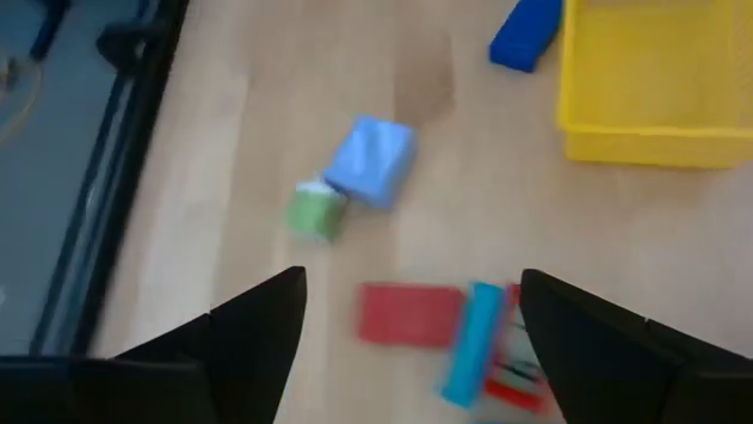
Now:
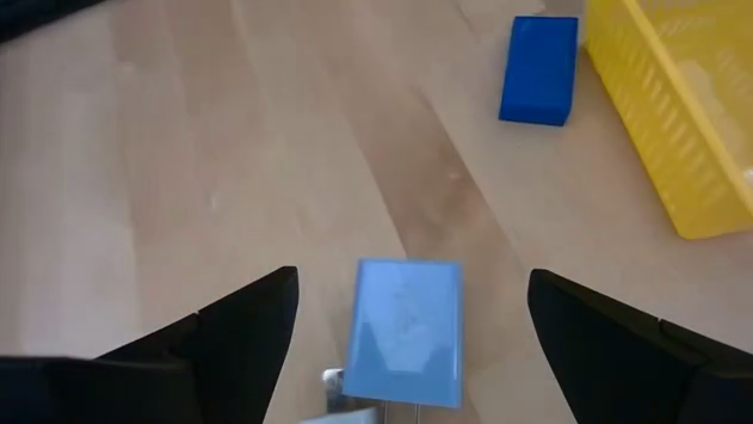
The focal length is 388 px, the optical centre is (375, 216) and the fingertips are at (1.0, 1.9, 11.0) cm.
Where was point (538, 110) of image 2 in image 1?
[515, 57]
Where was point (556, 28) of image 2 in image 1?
[550, 1]
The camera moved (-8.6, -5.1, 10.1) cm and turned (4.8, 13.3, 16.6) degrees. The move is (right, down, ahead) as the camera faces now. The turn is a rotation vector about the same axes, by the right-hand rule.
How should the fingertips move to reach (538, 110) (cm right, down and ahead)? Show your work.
Same point in image 1: (515, 57)
Lens distortion: small
Corrected for the turn = (515, 57) rotated by (-4.8, -13.3, -16.6) degrees = (376, 81)
Parallax in x = 376 - 538 = -162 px
Pixels from centre = 376 - 375 = 1 px
Depth = (focal length * move right - pixels from centre * move ahead) / parallax = (388 * (-8.6) - 1 * 10.1) / (-162) = (-3336.8 - 10.1) / (-162) = -3346.9 / (-162) = 20.7 cm
Right of the camera = (x - centre x) * depth / focal length = (538 - 375) * 20.7 / 388 = 8.7 cm
Down from the camera = (y - centre y) * depth / focal length = (110 - 216) * 20.7 / 388 = -5.7 cm
From the fingertips = (right, down, depth) - fingertips = (8.7, -5.7, 20.7) - (1.0, 1.9, 11.0) = (7.7, -7.6, 9.7) cm
If I closed now, would that point be between the fingertips? no
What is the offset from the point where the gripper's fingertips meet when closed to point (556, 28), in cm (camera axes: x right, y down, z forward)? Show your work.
Same point in image 1: (550, 1)
Lens distortion: small
Corrected for the turn = (550, 1) rotated by (-4.8, -13.3, -16.6) degrees = (390, 27)
Parallax in x = 390 - 556 = -166 px
Pixels from centre = 390 - 375 = 15 px
Depth = (focal length * move right - pixels from centre * move ahead) / parallax = (388 * (-8.6) - 15 * 10.1) / (-166) = (-3336.8 - 151.5) / (-166) = -3488.3 / (-166) = 21.0 cm
Right of the camera ≈ 9.9 cm
Down from the camera ≈ -10.3 cm
From the fingertips = (right, down, depth) - fingertips = (9.9, -10.3, 21.0) - (1.0, 1.9, 11.0) = (8.9, -12.2, 10.0) cm
If I closed now, would that point be between the fingertips? no
